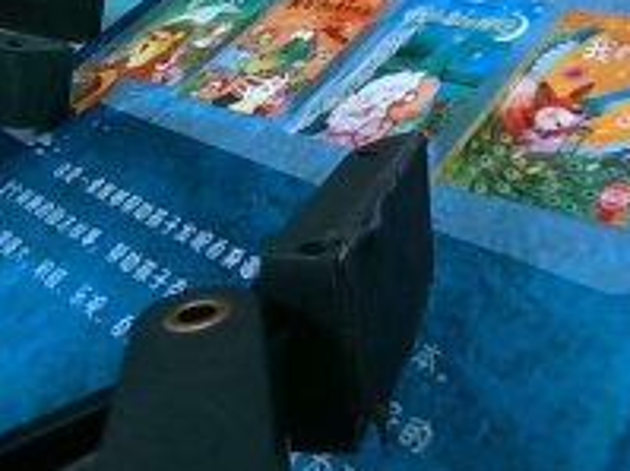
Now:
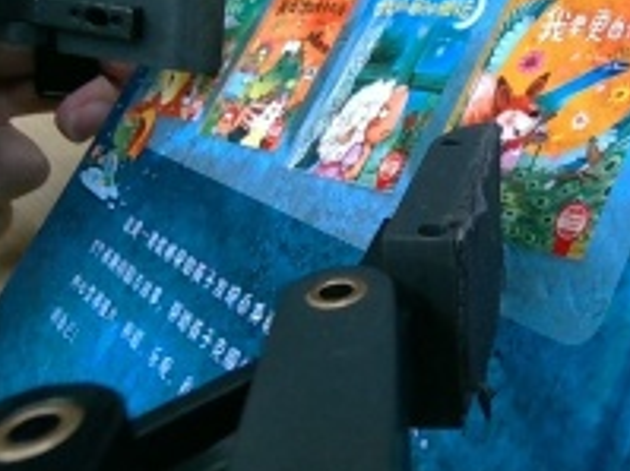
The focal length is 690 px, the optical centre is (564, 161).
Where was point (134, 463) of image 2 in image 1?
on the gripper
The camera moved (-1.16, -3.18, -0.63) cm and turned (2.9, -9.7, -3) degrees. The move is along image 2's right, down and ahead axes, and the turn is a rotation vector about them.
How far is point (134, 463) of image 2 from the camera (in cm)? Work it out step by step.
Match in image 1: it moves with the camera, so can't triangulate
Depth by eye ≈ 5.8 cm
